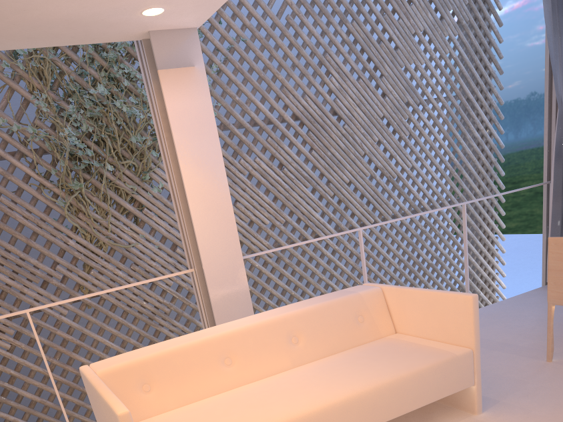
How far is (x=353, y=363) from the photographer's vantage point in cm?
150

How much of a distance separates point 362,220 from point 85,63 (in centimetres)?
210

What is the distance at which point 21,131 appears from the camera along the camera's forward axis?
3141 mm

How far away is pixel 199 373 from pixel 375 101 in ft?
11.1

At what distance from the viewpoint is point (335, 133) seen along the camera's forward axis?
4.30 metres

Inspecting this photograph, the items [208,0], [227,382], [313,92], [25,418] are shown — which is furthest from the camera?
[313,92]

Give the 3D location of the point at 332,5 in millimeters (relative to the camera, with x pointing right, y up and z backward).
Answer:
(334, 1238, -4330)

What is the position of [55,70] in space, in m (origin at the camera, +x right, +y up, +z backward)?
(-1.15, 0.65, -3.25)

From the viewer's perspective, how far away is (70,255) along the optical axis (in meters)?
4.55

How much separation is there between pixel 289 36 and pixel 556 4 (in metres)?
1.79

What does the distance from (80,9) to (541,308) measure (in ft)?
6.69

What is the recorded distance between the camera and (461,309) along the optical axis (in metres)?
1.51

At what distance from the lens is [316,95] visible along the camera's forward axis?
4296mm

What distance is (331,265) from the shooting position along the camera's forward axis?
569cm

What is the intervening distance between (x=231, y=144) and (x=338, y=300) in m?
2.24

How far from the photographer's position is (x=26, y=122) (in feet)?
14.8

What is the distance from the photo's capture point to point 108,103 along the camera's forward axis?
3.36 metres

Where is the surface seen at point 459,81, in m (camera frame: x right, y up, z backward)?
(1.41, 0.94, -5.04)

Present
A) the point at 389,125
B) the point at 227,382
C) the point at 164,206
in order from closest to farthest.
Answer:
1. the point at 227,382
2. the point at 164,206
3. the point at 389,125

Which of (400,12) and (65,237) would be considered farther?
(400,12)

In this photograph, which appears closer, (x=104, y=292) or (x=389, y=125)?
(x=104, y=292)

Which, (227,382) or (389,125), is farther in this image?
(389,125)

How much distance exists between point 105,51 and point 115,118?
0.33m
